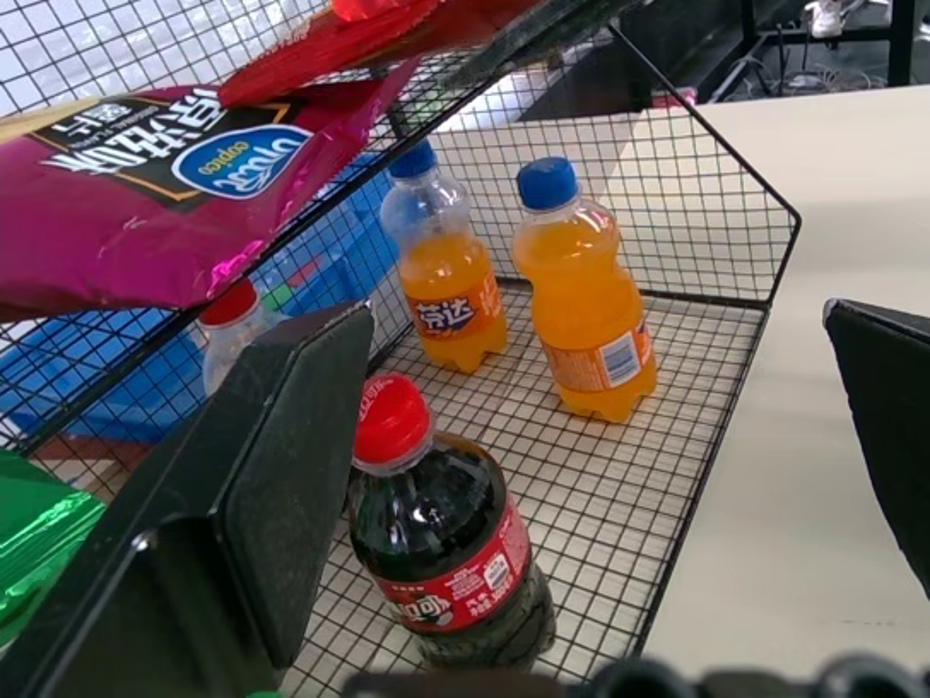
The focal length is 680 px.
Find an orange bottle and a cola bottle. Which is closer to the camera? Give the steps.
Orange bottle: at (587, 300), depth ~ 34.2 cm
Cola bottle: at (438, 534), depth ~ 23.4 cm
Depths: 23.4 < 34.2
Closer to the camera: cola bottle
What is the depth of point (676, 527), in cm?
31.8
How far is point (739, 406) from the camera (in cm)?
37.1
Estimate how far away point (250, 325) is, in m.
0.34
